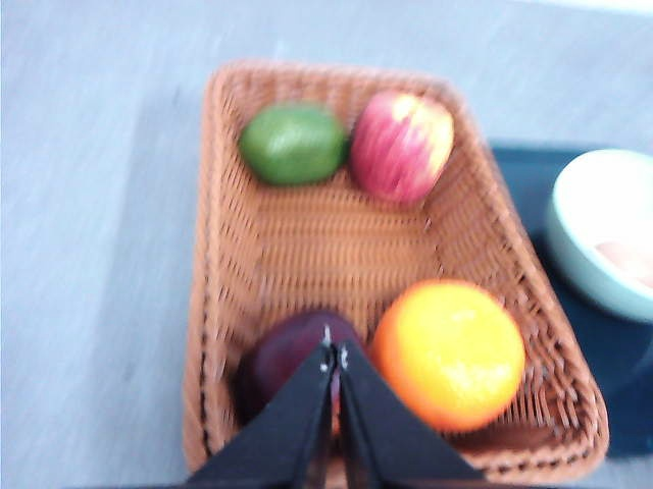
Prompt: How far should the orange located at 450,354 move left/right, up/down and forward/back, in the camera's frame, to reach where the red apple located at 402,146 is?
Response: left by 1.2 cm, up by 11.9 cm, forward by 8.3 cm

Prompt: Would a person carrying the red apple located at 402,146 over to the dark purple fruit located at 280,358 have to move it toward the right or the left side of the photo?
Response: left

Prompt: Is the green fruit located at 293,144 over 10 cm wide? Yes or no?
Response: no

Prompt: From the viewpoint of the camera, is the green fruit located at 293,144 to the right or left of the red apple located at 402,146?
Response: left

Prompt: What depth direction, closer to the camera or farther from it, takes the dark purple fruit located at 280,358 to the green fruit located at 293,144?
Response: farther

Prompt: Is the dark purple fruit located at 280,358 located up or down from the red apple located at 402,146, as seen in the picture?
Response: down

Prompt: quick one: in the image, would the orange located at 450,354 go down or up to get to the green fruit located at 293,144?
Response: up

